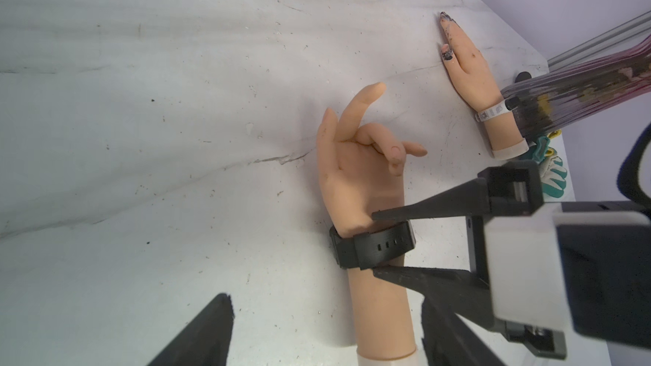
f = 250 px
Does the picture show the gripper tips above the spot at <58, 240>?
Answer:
No.
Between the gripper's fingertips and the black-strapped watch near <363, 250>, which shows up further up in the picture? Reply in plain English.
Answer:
The black-strapped watch near <363, 250> is further up in the picture.
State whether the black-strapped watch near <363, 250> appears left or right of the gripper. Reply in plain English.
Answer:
From what I can see, right.
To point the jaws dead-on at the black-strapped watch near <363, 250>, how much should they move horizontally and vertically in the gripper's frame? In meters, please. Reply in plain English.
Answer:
Move the gripper 0.026 m to the right and 0.053 m down.
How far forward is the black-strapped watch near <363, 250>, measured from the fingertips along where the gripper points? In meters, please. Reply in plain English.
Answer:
I'd say 0.081 m.
